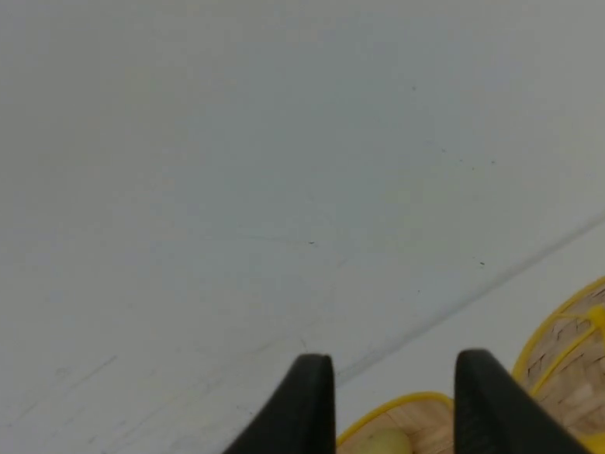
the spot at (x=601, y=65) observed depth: 70.2 centimetres
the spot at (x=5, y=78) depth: 86.7 centimetres
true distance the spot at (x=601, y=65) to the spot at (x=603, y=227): 17.7 centimetres
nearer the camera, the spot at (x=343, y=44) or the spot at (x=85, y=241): The spot at (x=343, y=44)
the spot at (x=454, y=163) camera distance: 79.1 centimetres
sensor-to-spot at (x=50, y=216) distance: 95.5 centimetres
